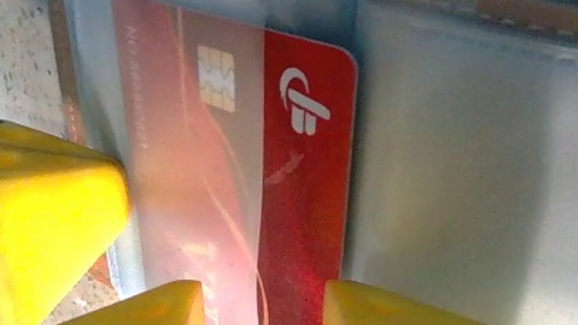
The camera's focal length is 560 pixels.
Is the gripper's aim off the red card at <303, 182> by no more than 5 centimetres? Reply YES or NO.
YES
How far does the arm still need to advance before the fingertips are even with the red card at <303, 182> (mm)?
9
